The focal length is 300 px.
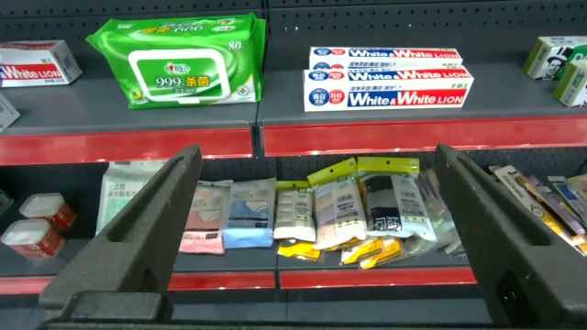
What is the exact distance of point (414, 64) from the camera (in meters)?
0.420

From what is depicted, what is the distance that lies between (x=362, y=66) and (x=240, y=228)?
0.501m

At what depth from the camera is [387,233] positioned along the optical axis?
71.2 cm

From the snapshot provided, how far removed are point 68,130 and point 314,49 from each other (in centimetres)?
36.0

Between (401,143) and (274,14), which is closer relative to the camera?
(401,143)

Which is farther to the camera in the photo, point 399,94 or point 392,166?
point 392,166

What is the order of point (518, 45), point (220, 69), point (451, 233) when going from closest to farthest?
point (220, 69) < point (518, 45) < point (451, 233)

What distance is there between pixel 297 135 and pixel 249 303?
29.89 inches

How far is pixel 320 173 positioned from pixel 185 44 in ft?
1.818

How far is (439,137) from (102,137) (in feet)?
1.492

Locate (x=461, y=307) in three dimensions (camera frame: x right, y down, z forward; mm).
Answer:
(532, 459, 971)

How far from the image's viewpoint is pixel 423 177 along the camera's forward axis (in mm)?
855

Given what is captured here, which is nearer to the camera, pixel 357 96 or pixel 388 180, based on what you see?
pixel 357 96

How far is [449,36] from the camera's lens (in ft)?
1.971

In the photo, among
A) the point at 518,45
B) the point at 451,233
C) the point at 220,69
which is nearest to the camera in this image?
the point at 220,69

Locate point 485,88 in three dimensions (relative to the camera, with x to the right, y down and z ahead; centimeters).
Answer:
(28.9, -11.7, 46.0)

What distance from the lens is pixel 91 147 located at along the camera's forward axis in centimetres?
39.9

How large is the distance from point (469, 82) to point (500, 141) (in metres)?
0.102

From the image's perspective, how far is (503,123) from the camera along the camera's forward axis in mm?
416

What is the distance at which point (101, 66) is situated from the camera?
0.534m

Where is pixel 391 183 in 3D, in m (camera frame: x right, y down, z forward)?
(0.253, 0.050, 0.805)

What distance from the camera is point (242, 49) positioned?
1.214 ft

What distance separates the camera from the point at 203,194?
81.4 cm
